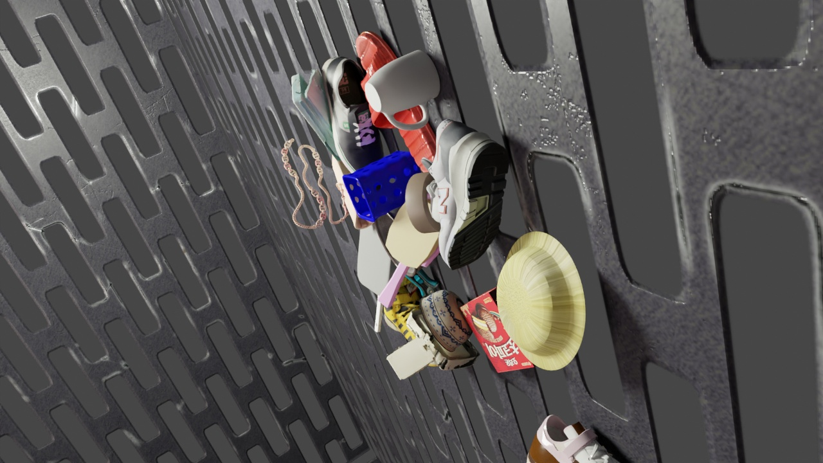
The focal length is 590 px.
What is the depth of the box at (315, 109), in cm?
110.5
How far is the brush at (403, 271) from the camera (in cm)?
101.9
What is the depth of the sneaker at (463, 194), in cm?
84.8
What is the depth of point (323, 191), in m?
1.16
